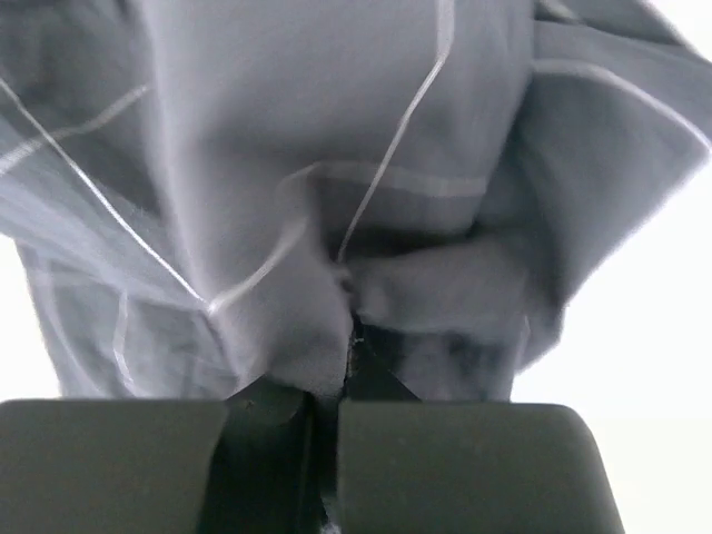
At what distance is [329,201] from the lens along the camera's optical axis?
12.0cm

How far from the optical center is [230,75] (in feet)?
0.35

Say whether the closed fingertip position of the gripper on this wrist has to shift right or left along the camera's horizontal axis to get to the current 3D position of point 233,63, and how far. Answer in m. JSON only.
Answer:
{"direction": "left", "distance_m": 0.024}

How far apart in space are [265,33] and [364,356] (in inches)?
3.19

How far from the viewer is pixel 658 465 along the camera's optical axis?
183mm

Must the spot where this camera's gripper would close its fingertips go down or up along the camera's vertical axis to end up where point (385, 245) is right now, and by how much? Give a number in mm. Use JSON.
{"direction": "up", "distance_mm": 24}

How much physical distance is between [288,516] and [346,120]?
8.9cm

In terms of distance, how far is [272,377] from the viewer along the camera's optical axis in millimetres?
91

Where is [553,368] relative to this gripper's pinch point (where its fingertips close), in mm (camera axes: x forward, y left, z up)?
(29, -87, -23)

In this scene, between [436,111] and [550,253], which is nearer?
[436,111]

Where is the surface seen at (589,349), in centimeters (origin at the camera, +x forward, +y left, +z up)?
(16.9, -9.1, -3.1)

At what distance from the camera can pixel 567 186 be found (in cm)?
12.2

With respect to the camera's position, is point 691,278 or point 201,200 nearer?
point 201,200

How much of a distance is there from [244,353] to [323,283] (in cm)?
2.5

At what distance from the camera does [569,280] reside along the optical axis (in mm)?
134

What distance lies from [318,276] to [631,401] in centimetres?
14.5

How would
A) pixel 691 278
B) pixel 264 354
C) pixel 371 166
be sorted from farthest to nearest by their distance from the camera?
pixel 691 278
pixel 371 166
pixel 264 354

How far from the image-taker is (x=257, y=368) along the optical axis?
0.10 m

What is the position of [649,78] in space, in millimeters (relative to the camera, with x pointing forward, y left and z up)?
(105, -71, 47)

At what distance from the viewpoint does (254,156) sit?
0.359 ft

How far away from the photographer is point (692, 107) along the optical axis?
10.3 cm

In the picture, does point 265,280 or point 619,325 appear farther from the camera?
point 619,325

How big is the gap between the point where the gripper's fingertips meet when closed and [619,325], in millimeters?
104

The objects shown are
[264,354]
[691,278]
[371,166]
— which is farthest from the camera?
[691,278]

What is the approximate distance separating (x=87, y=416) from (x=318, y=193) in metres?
0.09

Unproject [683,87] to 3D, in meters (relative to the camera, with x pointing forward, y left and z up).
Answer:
(0.103, -0.078, 0.044)
